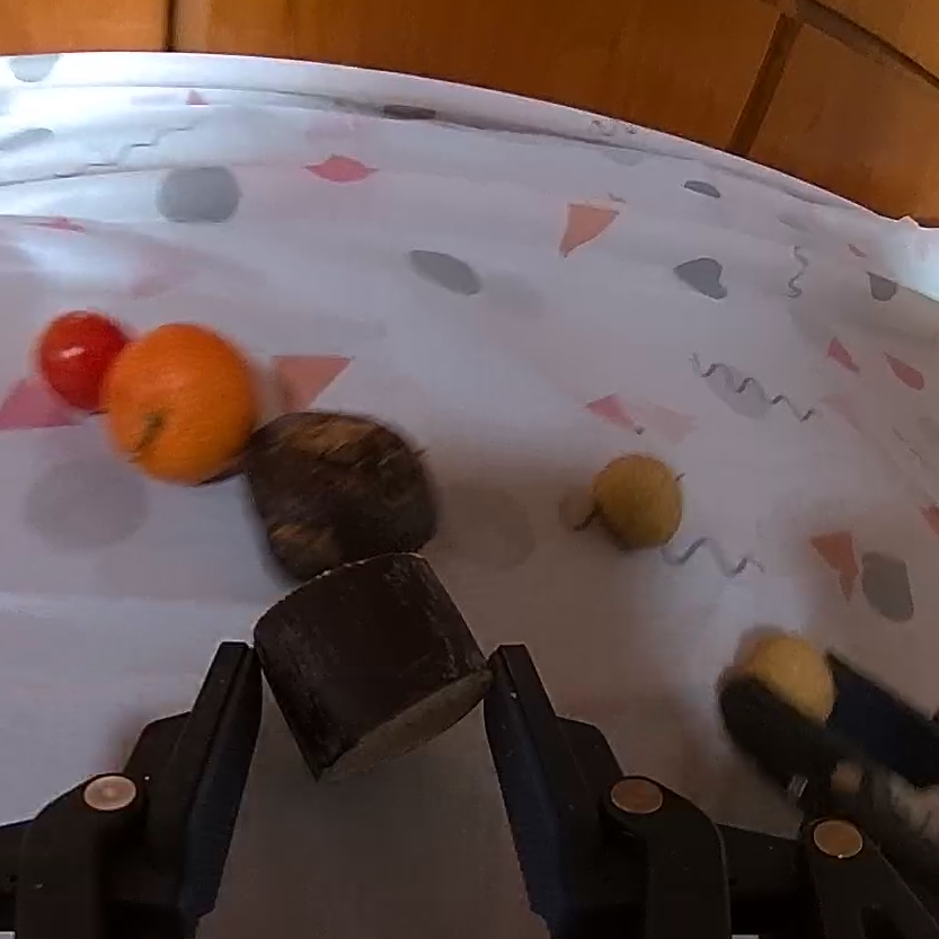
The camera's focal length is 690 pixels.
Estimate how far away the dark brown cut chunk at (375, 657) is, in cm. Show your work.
Real size ≈ 3.3 cm
Endpoints: (277, 706), (461, 615)
Size in pixels = √((461 − 277)² + (706 − 615)²) = 205 px
Depth = focal length × real size ÷ size in pixels = 690 × 3.3 ÷ 205 = 11.1 cm
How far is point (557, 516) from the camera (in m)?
0.19
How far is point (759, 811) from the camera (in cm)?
13.9
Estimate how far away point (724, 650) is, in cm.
17.0
